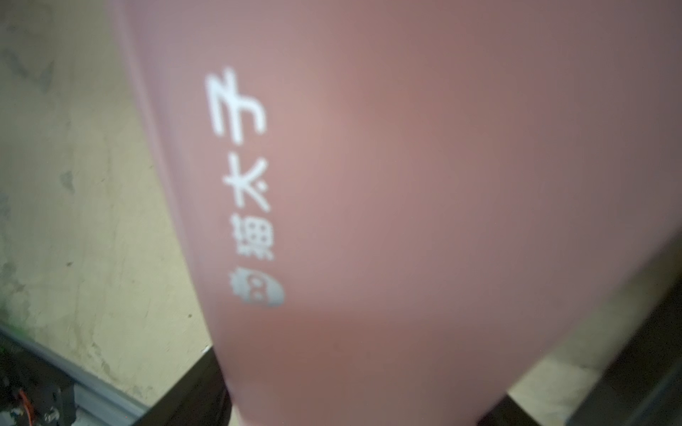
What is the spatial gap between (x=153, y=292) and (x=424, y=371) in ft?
0.68

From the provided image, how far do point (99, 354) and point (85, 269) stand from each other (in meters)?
0.08

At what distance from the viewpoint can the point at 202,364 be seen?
63 millimetres

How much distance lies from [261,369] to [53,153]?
0.852ft

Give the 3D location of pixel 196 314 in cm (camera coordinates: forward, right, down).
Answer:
(17.4, -10.2, 7.0)

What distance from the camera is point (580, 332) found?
10.4cm

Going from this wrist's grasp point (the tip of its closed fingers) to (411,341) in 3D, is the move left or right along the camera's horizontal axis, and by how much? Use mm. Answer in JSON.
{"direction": "right", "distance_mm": 16}

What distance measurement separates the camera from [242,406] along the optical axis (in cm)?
6.8

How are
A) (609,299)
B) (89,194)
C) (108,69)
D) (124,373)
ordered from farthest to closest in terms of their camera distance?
(124,373), (89,194), (108,69), (609,299)

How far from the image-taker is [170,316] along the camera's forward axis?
0.18 meters

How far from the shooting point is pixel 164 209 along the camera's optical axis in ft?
0.55

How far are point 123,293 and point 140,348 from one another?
0.153 ft

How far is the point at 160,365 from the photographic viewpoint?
19.7cm

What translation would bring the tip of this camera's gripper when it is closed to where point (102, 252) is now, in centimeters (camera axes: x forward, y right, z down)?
(10.0, -19.2, -1.9)

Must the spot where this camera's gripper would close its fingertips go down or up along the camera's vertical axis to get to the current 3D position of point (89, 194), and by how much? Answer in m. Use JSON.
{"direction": "up", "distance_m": 0.063}

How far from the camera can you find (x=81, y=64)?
0.17m

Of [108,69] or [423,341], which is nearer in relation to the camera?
[423,341]

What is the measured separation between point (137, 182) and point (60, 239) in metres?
0.12

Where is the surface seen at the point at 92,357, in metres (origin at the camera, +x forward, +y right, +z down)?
(0.227, -0.232, 0.130)

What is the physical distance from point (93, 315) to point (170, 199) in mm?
164

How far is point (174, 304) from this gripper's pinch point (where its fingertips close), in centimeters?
14.9

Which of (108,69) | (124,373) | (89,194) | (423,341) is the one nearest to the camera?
(423,341)

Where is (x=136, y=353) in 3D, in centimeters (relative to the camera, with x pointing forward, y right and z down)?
(20.5, -17.2, 11.4)

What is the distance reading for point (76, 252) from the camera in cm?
20.6

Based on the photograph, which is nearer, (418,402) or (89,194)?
(418,402)

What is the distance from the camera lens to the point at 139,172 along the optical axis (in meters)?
0.17

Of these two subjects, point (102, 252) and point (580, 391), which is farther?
point (102, 252)
